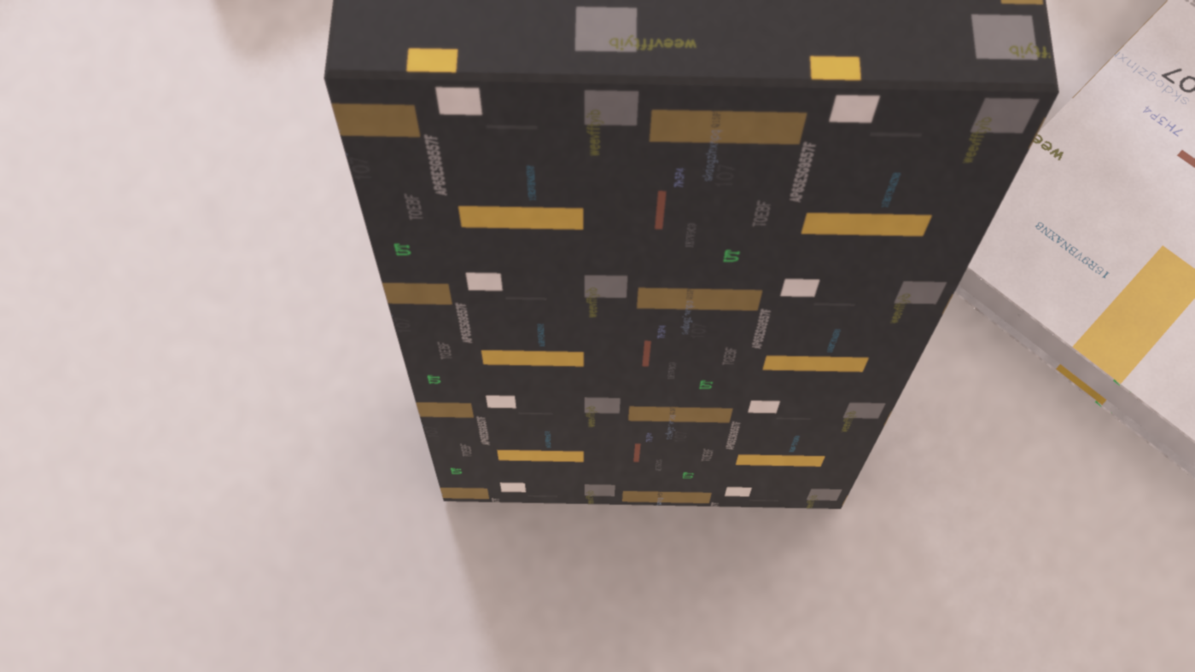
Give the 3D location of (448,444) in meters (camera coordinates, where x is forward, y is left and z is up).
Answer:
(0.303, 0.032, -0.023)

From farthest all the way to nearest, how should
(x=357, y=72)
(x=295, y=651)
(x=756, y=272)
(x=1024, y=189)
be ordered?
1. (x=1024, y=189)
2. (x=295, y=651)
3. (x=756, y=272)
4. (x=357, y=72)

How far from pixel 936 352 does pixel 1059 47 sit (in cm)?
10.3

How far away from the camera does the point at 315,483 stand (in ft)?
1.116

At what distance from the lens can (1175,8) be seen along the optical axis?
1.259 ft

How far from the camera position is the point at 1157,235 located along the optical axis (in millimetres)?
354

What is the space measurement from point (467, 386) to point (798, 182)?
94mm

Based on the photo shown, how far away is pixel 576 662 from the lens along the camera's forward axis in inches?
12.70

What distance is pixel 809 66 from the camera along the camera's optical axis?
0.183 meters

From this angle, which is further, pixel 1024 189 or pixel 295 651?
pixel 1024 189

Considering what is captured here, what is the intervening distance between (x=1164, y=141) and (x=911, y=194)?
0.191m

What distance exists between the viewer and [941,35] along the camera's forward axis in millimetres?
185

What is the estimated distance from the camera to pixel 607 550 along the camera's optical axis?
334 millimetres

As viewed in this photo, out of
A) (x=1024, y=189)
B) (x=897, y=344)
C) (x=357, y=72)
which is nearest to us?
(x=357, y=72)

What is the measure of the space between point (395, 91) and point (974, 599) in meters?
0.206

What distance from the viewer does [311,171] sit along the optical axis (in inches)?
14.83

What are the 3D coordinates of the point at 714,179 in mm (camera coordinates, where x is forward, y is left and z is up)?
(203, -17, 22)

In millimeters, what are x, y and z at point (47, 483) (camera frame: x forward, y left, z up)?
(340, 131, -35)

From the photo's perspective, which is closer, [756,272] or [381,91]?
[381,91]

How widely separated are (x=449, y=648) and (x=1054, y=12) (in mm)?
243

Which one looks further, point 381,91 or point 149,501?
point 149,501

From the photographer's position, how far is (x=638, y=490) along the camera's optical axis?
328mm

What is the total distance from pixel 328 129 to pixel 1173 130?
0.222 m
